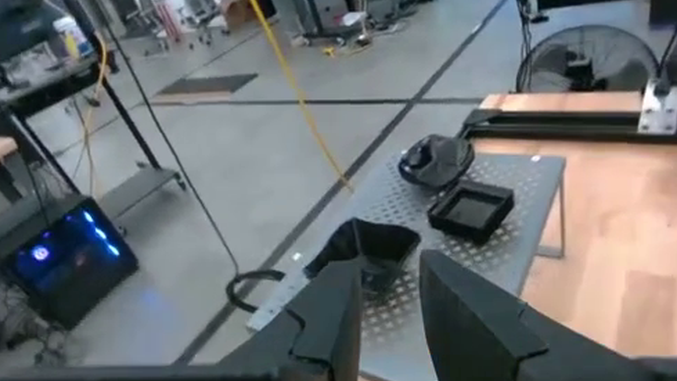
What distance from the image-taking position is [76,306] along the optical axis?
7.215 ft

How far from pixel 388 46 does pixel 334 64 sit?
20.47 inches

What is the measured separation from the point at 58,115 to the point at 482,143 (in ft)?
14.251

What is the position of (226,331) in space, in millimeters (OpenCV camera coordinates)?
(-459, 578, 1839)

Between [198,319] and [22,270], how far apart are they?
85.7 cm

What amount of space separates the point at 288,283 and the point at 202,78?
5063mm

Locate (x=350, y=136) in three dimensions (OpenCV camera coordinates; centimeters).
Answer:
(8.0, -35.0, 290.5)

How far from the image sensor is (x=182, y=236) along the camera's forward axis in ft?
8.343

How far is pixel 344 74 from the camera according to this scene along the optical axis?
12.688 feet

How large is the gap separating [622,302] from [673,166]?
27.6 centimetres

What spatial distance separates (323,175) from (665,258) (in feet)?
7.044

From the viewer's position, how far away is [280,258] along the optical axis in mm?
2120

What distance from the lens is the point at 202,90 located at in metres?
4.685

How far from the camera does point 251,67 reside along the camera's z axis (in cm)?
482.5

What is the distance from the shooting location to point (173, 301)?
6.904 ft

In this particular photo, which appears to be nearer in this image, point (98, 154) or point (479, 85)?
point (479, 85)

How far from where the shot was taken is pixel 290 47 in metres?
5.013

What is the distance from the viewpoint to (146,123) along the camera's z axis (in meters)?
4.308

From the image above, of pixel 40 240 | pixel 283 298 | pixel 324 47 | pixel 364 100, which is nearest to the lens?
pixel 283 298

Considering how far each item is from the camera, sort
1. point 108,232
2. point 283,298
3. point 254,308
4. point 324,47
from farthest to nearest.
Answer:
point 324,47
point 108,232
point 254,308
point 283,298

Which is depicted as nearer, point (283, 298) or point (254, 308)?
point (283, 298)

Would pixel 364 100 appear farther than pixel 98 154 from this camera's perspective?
No

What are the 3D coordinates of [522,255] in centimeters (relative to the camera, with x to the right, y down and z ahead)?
(16.7, 5.9, 40.5)
